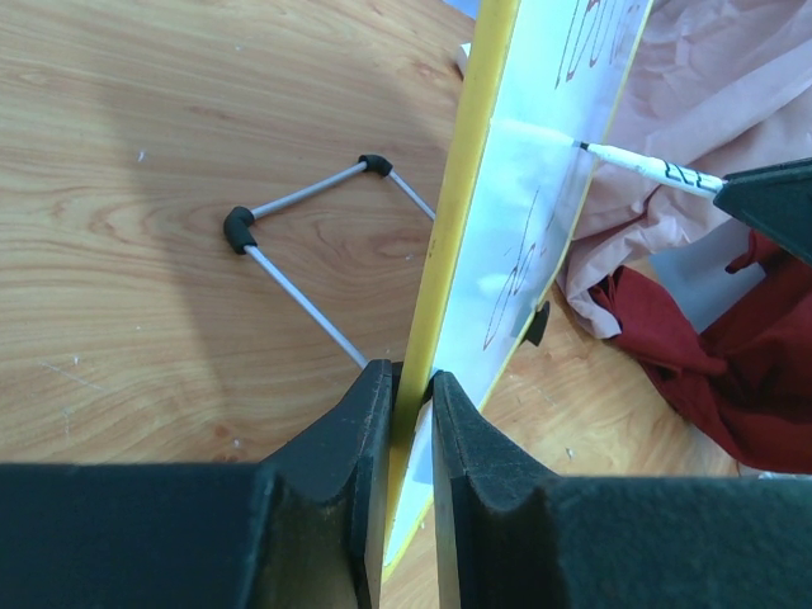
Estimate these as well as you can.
the marker at <698, 183> offset left or right (cm):
right by 13.0
the marker at <698, 183> distance along gripper axis (cm):
12.8
